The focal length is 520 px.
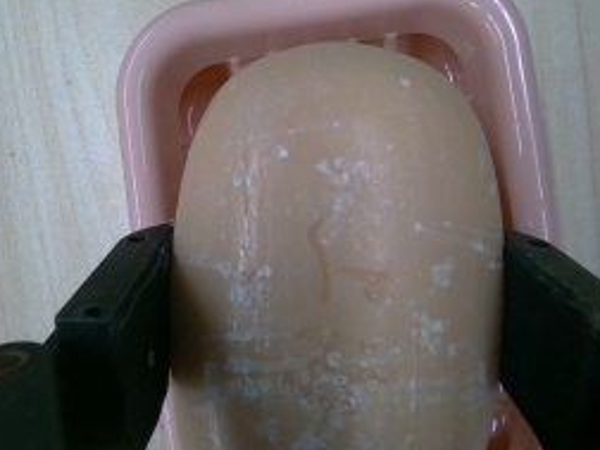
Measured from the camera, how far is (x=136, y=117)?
105mm

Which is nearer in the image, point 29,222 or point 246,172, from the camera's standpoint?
point 246,172

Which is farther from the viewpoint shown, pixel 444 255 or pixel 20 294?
pixel 20 294

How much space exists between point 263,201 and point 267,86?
0.019m

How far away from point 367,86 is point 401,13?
35 millimetres

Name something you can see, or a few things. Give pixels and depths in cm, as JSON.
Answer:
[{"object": "pink soap dish", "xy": [158, 79], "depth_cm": 10.6}]

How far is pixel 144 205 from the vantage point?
0.105m

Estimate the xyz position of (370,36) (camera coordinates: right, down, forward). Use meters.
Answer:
(0.014, -0.039, 0.107)

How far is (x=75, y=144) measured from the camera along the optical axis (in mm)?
140

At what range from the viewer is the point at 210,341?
0.255ft

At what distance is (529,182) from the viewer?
0.331 ft

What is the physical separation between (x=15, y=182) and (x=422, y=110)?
0.380ft

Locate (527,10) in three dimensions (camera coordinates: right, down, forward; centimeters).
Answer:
(5.8, -5.5, 13.4)

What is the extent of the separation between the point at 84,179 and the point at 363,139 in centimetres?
9.4

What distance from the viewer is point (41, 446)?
0.168 ft

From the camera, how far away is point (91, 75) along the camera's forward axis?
0.139 metres

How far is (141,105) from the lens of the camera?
0.346 feet
